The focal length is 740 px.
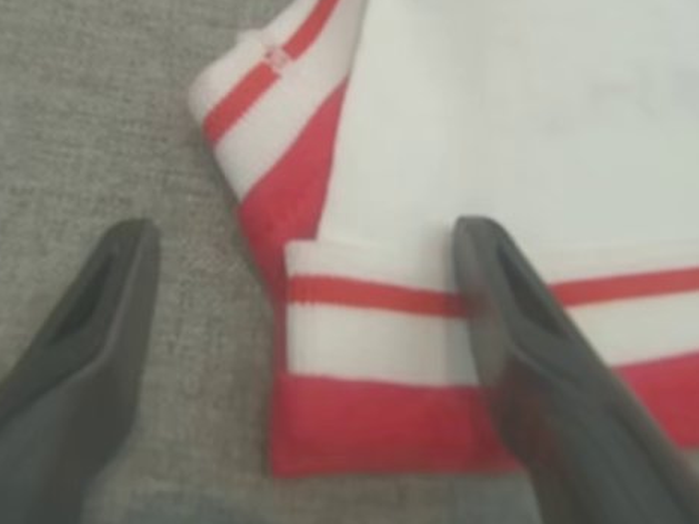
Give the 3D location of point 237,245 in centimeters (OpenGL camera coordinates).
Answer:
(-1.6, 0.2, -10.5)

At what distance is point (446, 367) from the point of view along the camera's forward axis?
104 millimetres

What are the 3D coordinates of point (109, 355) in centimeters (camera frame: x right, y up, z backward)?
(-2.6, -1.0, -8.0)

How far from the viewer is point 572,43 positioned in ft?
0.40

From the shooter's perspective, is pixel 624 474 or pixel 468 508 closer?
pixel 624 474

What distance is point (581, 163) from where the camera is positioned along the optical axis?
0.12m

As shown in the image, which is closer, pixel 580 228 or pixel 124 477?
pixel 124 477

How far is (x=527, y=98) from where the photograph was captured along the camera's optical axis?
0.387 ft

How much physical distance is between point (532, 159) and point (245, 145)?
4.5 centimetres

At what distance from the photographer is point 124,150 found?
10.4 centimetres

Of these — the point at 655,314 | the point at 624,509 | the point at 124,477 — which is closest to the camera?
the point at 624,509

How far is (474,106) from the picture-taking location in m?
0.12

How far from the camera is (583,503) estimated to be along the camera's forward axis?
7.2 cm

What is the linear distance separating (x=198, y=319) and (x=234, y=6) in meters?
0.05

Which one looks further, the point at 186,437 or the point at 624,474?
the point at 186,437

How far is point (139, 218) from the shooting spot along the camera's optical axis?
0.10 meters

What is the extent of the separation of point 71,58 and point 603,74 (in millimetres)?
85

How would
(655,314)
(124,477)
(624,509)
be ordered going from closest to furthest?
(624,509) → (124,477) → (655,314)

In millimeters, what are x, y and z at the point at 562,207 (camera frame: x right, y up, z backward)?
(33, 8, -116)

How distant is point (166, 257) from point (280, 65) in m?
0.03

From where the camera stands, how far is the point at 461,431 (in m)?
0.10

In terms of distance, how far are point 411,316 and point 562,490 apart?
35 mm

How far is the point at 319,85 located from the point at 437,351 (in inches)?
1.70
